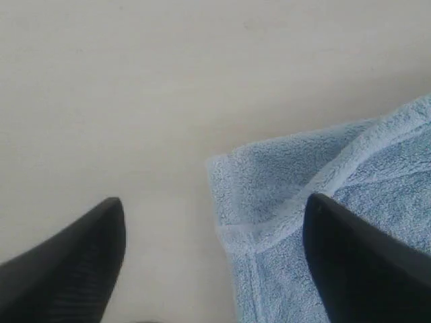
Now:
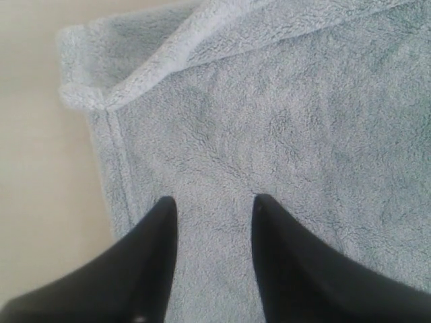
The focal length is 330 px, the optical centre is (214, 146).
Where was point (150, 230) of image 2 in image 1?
on the gripper
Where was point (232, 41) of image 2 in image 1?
[366, 172]
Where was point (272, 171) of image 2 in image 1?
hidden
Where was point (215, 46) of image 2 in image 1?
[349, 176]
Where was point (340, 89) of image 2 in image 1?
out of view
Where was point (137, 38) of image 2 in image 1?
[272, 162]
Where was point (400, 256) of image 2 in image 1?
out of view
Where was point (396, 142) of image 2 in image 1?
out of view
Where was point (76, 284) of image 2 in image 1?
on the gripper
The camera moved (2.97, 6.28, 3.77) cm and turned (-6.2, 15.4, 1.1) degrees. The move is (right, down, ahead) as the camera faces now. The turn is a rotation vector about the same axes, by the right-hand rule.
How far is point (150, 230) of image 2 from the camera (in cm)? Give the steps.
In image 1: it moves with the camera, so can't triangulate
Depth by eye ~ 8.8 cm
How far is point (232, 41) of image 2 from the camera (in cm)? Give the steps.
In image 1: (366, 172)
Lens distortion: small
With the camera's turn undone = (366, 172) rotated by (6.2, -15.4, -1.1) degrees = (268, 134)
Disparity in y = 134 - 41 = 93 px
Pixels from centre = 134 - 146 = -12 px
Depth = (focal length * move down - pixels from centre * move ahead) / disparity = (330 * 6.28 - (-12) * 3.77) / 93 = (2072.4 - (-45.24)) / 93 = 2117.64 / 93 = 22.8 cm
